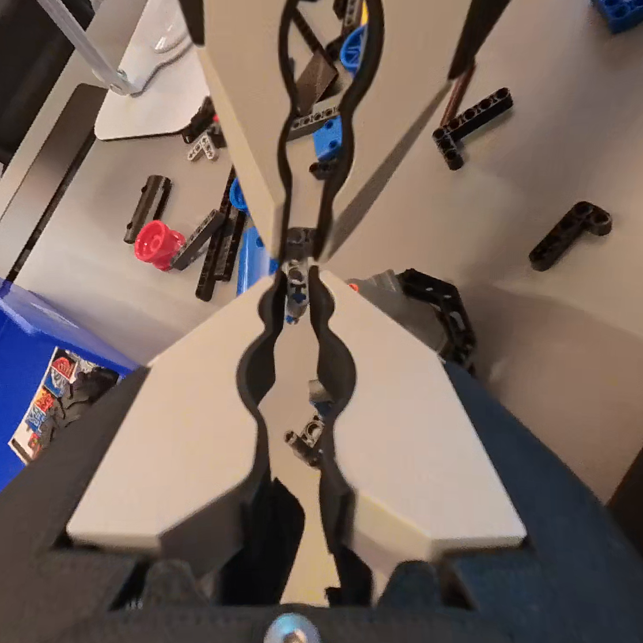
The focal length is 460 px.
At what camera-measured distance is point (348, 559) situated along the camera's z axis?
0.199 m

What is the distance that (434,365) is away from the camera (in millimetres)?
96

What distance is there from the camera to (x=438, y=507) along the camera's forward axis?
0.068m

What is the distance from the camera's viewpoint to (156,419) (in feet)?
0.264

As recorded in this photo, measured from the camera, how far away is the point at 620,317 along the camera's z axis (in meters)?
0.181

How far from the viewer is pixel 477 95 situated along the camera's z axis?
243mm

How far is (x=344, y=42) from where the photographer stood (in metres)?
0.282

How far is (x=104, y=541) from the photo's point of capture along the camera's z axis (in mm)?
62

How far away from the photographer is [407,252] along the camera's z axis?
0.772 ft

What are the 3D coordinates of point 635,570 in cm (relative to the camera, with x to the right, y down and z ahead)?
(4.0, 3.2, 6.2)
